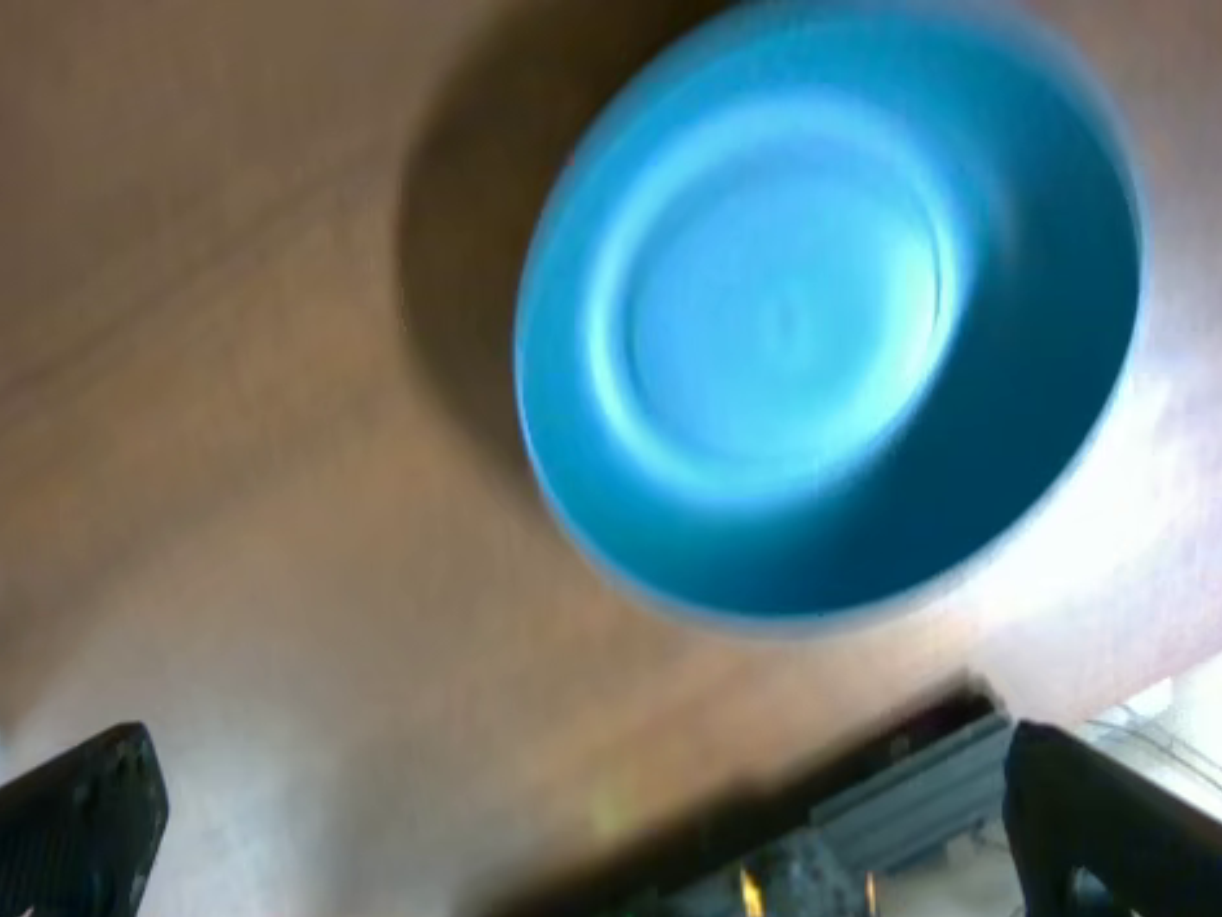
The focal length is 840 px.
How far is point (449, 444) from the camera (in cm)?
31.1
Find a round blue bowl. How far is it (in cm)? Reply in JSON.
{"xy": [829, 294], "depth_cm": 30.0}
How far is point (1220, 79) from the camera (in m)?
0.289
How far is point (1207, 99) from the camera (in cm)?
29.1
